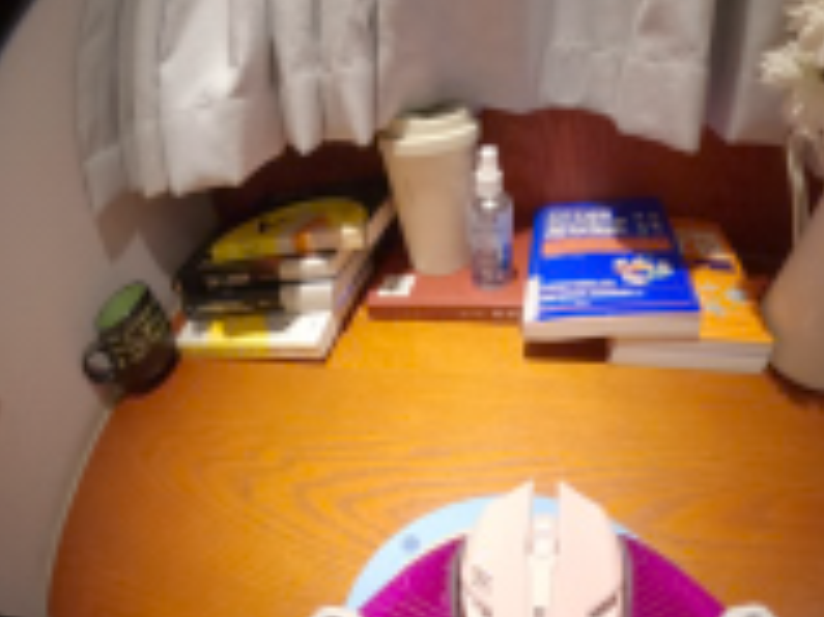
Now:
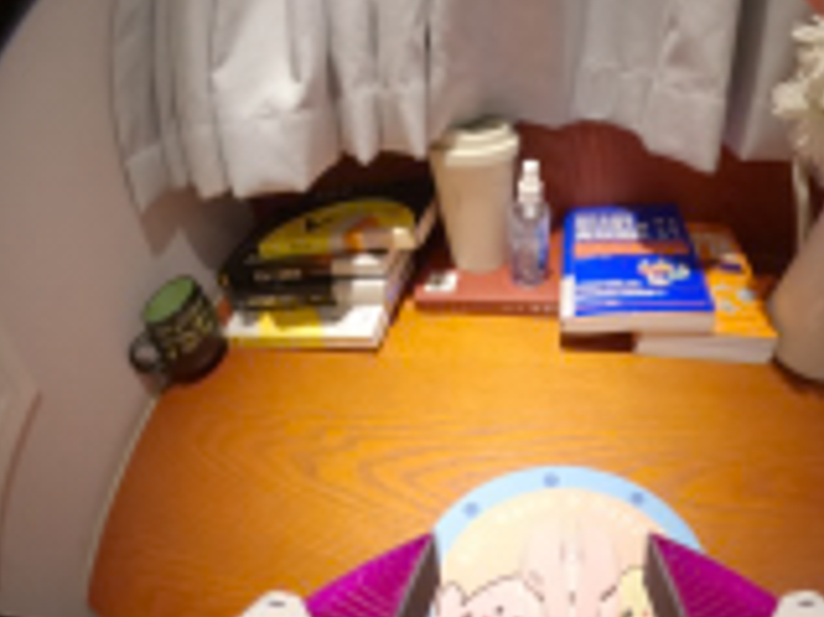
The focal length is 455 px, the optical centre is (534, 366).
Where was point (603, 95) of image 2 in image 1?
[574, 78]
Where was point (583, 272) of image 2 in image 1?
[550, 271]
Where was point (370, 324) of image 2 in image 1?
[317, 331]
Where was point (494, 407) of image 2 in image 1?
[446, 424]
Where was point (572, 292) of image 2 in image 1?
[537, 293]
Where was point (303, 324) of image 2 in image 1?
[250, 331]
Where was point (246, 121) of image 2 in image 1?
[185, 113]
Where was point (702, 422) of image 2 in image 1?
[686, 441]
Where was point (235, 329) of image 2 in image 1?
[187, 337]
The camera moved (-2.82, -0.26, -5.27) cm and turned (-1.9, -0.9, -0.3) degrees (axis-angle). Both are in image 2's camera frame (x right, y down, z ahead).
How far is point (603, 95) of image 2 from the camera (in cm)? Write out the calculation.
Same point in image 1: (574, 78)
Lens distortion: too large to triangulate
Depth by eye ≈ 42.6 cm
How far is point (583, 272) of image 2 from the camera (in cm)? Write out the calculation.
Same point in image 1: (550, 271)
Lens distortion: small
Corrected for the turn = (550, 271) rotated by (1.9, 0.9, 0.3) degrees = (558, 255)
Parallax in x = 558 − 583 = -25 px
Pixels from centre = 558 − 534 = 24 px
Depth = (focal length × move right − pixels from centre × move ahead) ÷ parallax = (455 × (-2.82) − 24 × (-5.27)) ÷ (-25) = (-1283.1 − (-126.48)) ÷ (-25) = -1156.62 ÷ (-25) = 46.3 cm
